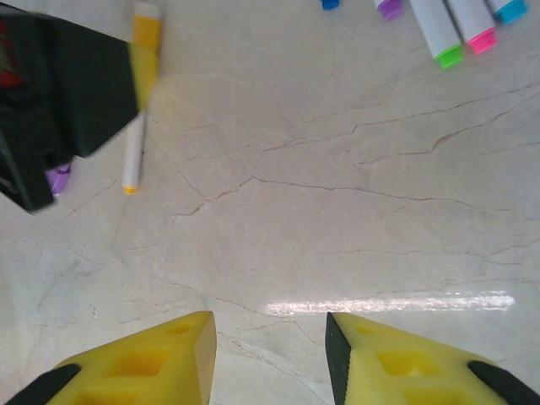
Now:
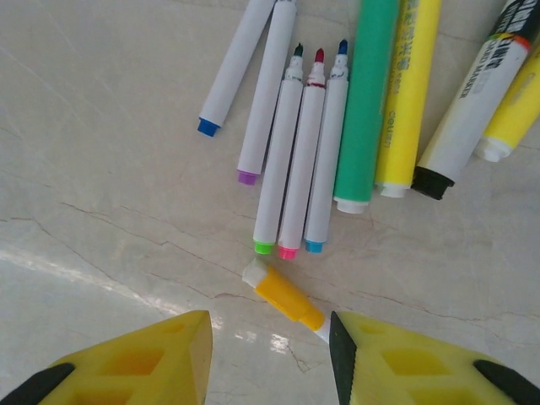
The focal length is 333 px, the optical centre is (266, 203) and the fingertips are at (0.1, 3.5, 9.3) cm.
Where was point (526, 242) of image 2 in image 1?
out of view
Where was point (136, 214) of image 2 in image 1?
[318, 121]
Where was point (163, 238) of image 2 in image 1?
[351, 125]
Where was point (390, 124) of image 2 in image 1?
out of view
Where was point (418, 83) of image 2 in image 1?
out of view
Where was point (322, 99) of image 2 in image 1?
out of view
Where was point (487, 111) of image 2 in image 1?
out of view
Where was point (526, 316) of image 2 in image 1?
out of view
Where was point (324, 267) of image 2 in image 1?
out of view
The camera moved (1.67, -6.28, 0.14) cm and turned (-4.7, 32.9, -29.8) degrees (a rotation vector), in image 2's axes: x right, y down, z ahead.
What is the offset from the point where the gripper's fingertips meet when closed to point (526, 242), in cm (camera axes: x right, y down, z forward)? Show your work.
In image 1: out of view, so can't triangulate
Depth ≈ 15.1 cm
Right of the camera ≈ 12.0 cm
Down from the camera ≈ 1.8 cm
Offset = (right, down, depth) - fingertips = (12.0, 1.8, 15.1) - (0.1, 3.5, 9.3) = (11.9, -1.7, 5.8) cm
Between the fingers? no
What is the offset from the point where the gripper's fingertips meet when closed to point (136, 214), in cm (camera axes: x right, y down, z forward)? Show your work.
In image 1: (318, 121)
Lens distortion: small
With the camera's turn undone = (318, 121) rotated by (4.7, -32.9, 29.8) degrees = (172, 76)
Disparity in y = 76 - 214 = -138 px
Pixels from centre = 76 - 203 = -127 px
Depth = (focal length × move down - pixels from centre × move ahead) / disparity = (333 × (-6.28) - (-127) × 0.14) / (-138) = (-2091.24 - (-17.78)) / (-138) = -2073.46 / (-138) = 15.0 cm
Right of the camera = (x - centre x) × depth / focal length = (136 - 266) × 15.0 / 333 = -5.9 cm
Down from the camera = (y - centre y) × depth / focal length = (214 - 203) × 15.0 / 333 = 0.5 cm
Offset = (right, down, depth) - fingertips = (-5.9, 0.5, 15.0) - (0.1, 3.5, 9.3) = (-6.0, -3.0, 5.7) cm
Between the fingers? no
